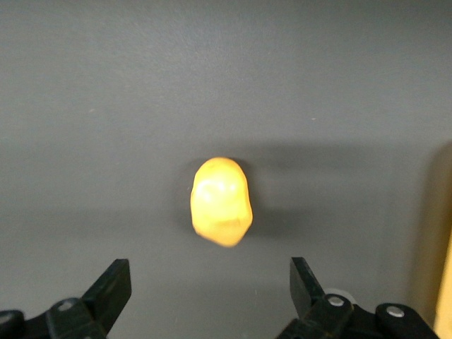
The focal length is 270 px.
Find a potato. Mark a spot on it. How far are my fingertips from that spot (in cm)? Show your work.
Where the fingertips would meet: pixel (211, 276), depth: about 16.4 cm
Potato: pixel (220, 201), depth: about 26.5 cm
Ahead = object depth - fingertip depth = 26.5 - 16.4 = 10.1 cm
Right of the fingertips: about 0.3 cm
Down from the fingertips: about -3.4 cm
Distance = sqrt(ahead^2 + right^2 + down^2) = sqrt(10.1^2 + 0.3^2 + (-3.4)^2) = 10.7 cm
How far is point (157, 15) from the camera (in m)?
0.268
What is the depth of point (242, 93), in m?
0.285
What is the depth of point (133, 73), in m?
0.281
